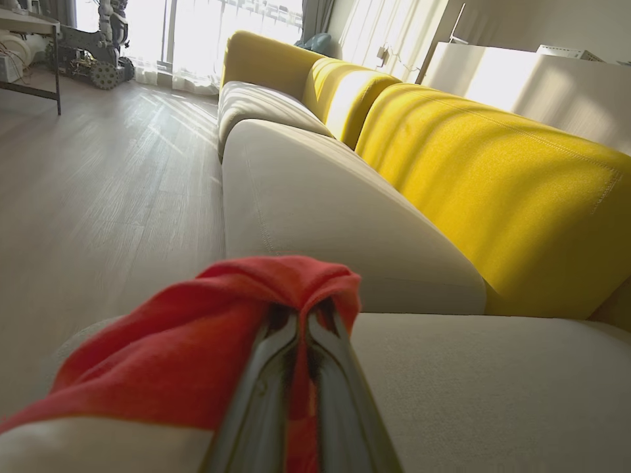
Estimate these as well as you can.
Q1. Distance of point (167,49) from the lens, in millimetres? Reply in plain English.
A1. 2942 mm or so.

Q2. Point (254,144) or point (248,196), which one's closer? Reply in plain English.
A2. Point (248,196) is in front.

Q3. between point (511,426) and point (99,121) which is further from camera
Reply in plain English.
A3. Point (99,121) is farther.

